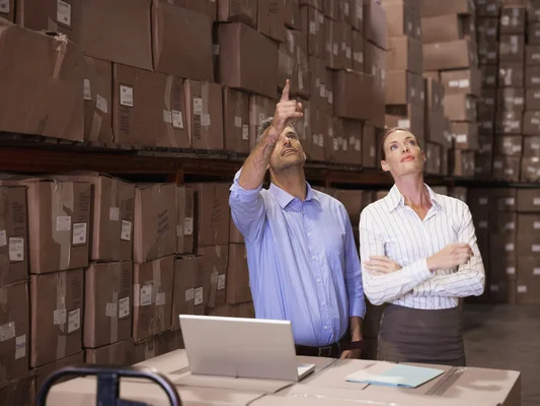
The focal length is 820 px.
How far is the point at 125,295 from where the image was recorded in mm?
3752

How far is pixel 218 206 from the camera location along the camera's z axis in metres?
4.70

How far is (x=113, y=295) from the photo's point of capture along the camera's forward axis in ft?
12.0

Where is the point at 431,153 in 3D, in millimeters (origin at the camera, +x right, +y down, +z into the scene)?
(1710, -521, 8715)

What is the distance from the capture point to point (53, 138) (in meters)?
3.17

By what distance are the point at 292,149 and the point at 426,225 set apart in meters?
0.63

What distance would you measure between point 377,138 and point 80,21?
4.33 m

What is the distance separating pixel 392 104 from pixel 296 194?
186 inches

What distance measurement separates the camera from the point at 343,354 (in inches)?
130

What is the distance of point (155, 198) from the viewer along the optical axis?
3.98 m

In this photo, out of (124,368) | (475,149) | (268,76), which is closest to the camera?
(124,368)

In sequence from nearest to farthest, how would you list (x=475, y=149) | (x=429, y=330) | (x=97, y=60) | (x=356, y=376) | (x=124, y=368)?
(x=124, y=368) → (x=356, y=376) → (x=429, y=330) → (x=97, y=60) → (x=475, y=149)

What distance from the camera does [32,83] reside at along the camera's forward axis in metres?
2.96

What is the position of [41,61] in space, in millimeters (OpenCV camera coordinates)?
(-829, -512, 2988)

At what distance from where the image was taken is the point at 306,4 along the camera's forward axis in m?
5.93

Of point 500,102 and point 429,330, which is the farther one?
point 500,102

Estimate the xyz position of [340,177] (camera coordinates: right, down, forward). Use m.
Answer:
(0.61, -0.22, 7.05)

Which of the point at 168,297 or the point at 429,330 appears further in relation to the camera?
the point at 168,297

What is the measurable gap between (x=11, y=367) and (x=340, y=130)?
4145 mm

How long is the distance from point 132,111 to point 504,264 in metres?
8.19

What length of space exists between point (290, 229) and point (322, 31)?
3267 millimetres

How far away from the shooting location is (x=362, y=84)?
6.77 meters

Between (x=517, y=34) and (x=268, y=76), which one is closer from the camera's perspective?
(x=268, y=76)
